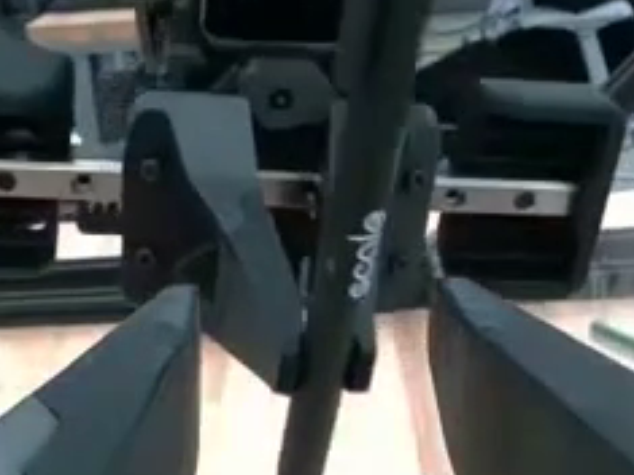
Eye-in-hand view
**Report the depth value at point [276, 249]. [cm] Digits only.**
18.3

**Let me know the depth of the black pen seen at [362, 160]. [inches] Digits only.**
5.3

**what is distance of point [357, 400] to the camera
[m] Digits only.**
0.549

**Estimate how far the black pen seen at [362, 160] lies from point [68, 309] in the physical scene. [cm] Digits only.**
55.3

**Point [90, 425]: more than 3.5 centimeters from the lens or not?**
yes

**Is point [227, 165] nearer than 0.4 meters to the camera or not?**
yes

